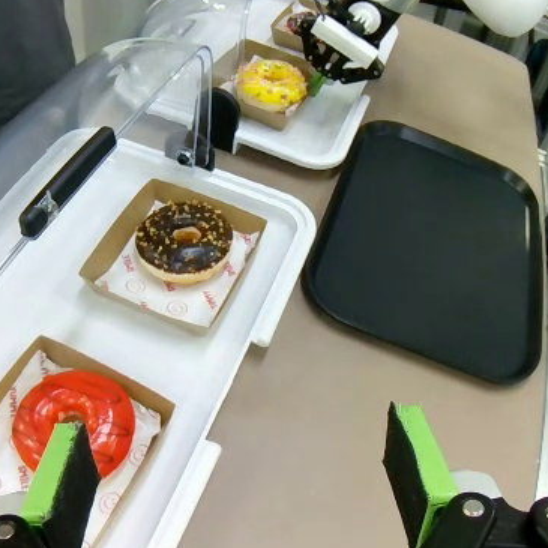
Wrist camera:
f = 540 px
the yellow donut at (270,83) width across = 0.092 meters
